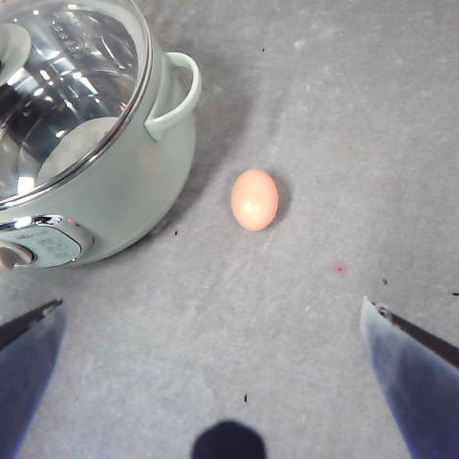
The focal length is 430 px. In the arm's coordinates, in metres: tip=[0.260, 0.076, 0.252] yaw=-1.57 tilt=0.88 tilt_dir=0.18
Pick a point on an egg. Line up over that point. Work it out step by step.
Egg: at (255, 200)
Spot straight below the gripper: (284, 402)
Error right in the picture: about -0.012 m
Error up in the picture: about 0.158 m
Picture right, in the arm's axes = (cos(yaw), sin(yaw)) = (cos(-1.57), sin(-1.57)) = (0.001, -1.000)
Picture up, in the arm's axes = (-sin(yaw), cos(yaw)) = (1.000, 0.001)
Move = error right * picture right + error up * picture up = -0.012 * (0.001, -1.000) + 0.158 * (1.000, 0.001) = (0.158, 0.012) m
Goal = tip + move = (0.260, 0.076) + (0.158, 0.012) = (0.418, 0.088) m
Distance to move = sqrt(0.158^2 + 0.012^2) = 0.158 m
Lined up before moving (within 0.02 m)? 0.158 >= 0.02, so no
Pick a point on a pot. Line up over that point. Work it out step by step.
Pot: at (112, 181)
Spot straight below the gripper: (284, 402)
Error right in the picture: about -0.112 m
Error up in the picture: about 0.143 m
Picture right, in the arm's axes = (cos(yaw), sin(yaw)) = (cos(-1.57), sin(-1.57)) = (0.001, -1.000)
Picture up, in the arm's axes = (-sin(yaw), cos(yaw)) = (1.000, 0.001)
Move = error right * picture right + error up * picture up = -0.112 * (0.001, -1.000) + 0.143 * (1.000, 0.001) = (0.143, 0.112) m
Goal = tip + move = (0.260, 0.076) + (0.143, 0.112) = (0.403, 0.188) m
Distance to move = sqrt(0.143^2 + 0.112^2) = 0.182 m
Lined up before moving (within 0.02 m)? 0.182 >= 0.02, so no
